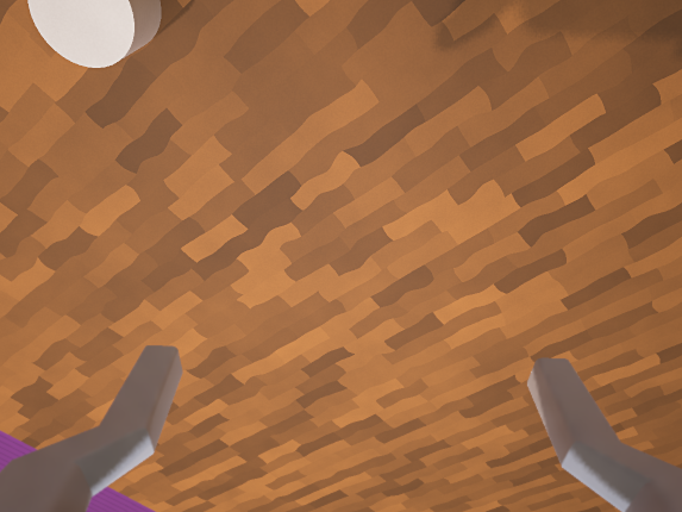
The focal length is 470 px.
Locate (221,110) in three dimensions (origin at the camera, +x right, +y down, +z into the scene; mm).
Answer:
(-56, -68, 217)

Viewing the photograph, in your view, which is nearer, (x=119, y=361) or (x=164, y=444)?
(x=119, y=361)

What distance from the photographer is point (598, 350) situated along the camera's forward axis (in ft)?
1.016

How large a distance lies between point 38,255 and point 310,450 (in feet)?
0.793

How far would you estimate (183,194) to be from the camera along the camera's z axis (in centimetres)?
24.3

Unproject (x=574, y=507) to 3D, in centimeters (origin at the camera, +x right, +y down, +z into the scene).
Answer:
(20.5, 22.1, 42.5)

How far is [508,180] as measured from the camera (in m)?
0.239

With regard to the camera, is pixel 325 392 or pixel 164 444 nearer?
pixel 325 392

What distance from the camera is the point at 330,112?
218 mm

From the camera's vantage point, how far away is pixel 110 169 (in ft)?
0.771

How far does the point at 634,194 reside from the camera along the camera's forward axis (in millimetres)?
244

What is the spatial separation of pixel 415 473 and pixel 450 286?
199mm

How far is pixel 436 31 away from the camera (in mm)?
198

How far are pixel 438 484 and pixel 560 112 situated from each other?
12.56 inches

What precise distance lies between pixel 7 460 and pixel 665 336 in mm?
2407

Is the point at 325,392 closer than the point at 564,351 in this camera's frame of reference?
No

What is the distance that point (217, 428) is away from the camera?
361 millimetres

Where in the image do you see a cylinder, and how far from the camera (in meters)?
(94, 8), 0.165 meters
